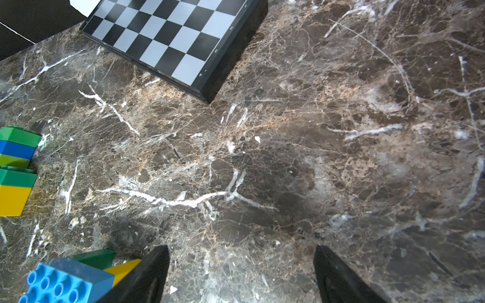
(1) From the camera's perspective, if the gripper moves sideways to knock the blue brick at column 63, row 281 aside, is the gripper side farthest from the blue brick at column 63, row 281 its right or left?
Solution: Right
(2) From the camera's perspective, if the gripper moves sideways to knock the yellow brick at column 120, row 270 aside, is the gripper side farthest from the yellow brick at column 120, row 270 its right or left?
Solution: Right
(3) If you counted objects on each side of the photo's vertical midline, which side's count, left or right, would include the blue brick at column 63, row 281?
Solution: Left
(4) If the camera turned toward the black-and-grey checkered board at column 169, row 34 and badly overshot, from which edge of the view would the black-and-grey checkered board at column 169, row 34 leave, left or right?
Solution: Right
